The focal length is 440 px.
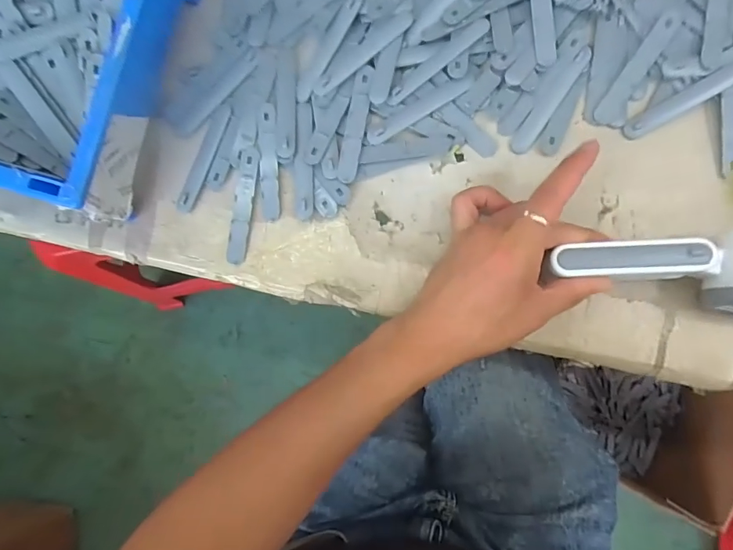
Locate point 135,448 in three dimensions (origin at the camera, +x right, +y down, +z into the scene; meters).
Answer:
(-0.546, 0.409, 1.042)

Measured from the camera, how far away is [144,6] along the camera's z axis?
29.6cm

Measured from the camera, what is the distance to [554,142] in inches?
13.56

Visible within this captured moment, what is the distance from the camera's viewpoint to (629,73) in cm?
34.2

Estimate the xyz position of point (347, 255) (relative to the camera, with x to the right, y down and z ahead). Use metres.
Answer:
(-0.015, -0.016, 0.351)

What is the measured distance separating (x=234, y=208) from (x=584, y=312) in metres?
0.286

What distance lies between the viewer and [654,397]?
0.941 metres

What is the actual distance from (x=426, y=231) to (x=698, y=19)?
26.1 centimetres

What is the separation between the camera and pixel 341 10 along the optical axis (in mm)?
350

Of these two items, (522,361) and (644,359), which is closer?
(644,359)

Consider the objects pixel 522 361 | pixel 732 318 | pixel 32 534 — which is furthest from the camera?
pixel 32 534

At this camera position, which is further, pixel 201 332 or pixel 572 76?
pixel 201 332

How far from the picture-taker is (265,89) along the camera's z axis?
1.182 ft

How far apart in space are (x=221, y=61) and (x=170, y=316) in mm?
821

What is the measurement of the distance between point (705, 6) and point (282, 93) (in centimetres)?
33.3

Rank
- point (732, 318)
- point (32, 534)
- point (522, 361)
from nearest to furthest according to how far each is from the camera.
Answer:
point (732, 318) < point (522, 361) < point (32, 534)

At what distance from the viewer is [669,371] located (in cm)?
32.9

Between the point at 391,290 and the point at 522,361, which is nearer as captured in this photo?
the point at 391,290

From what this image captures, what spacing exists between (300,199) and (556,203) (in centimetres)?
18.7

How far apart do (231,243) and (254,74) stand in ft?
0.458

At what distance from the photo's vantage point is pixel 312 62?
35.6cm

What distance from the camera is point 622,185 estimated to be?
0.340m

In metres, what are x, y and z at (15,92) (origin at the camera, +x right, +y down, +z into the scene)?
(-0.242, -0.126, 0.305)
